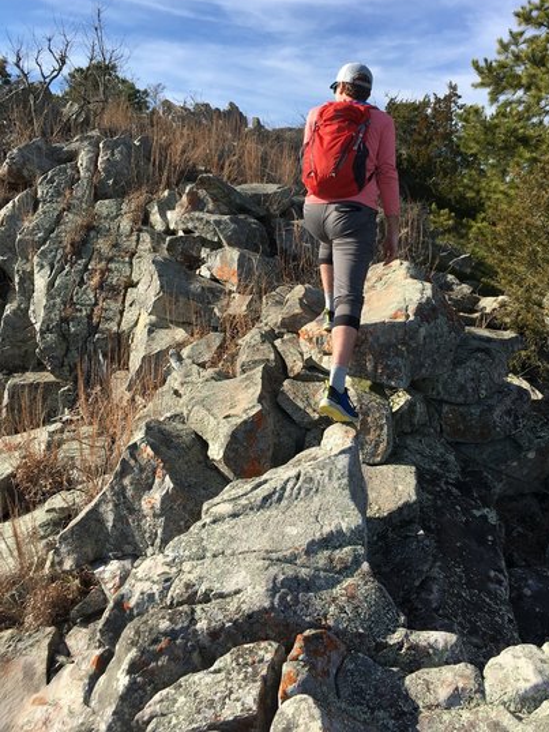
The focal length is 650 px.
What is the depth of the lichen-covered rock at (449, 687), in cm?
229.9
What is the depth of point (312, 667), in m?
2.32
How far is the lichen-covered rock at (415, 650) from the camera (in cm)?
250.0
